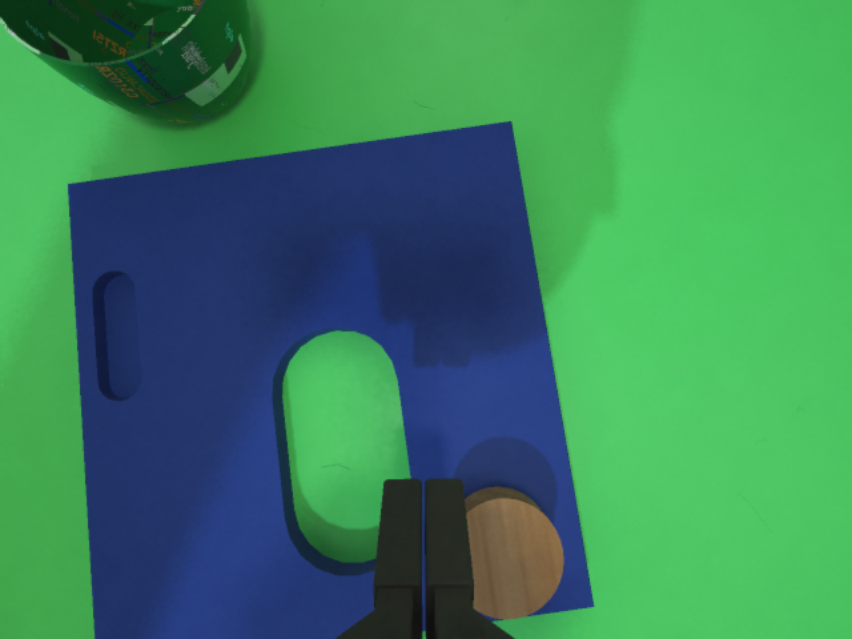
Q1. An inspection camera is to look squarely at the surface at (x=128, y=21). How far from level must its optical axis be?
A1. 25 degrees

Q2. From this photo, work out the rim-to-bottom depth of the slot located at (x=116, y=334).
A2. 0.7 cm

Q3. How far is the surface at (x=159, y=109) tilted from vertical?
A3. 11 degrees

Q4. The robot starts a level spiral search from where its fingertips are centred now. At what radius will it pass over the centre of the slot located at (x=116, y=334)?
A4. 12.6 cm

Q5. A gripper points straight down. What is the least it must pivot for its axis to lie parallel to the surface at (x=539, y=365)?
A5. 90 degrees

